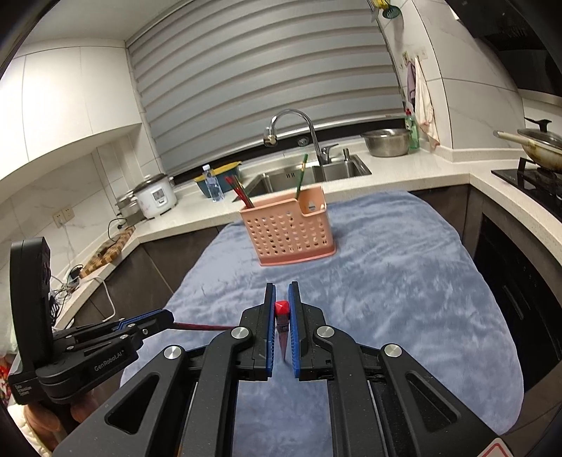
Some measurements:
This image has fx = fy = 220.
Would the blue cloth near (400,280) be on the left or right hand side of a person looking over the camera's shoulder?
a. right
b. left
a
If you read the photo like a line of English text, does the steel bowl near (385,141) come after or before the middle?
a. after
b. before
a
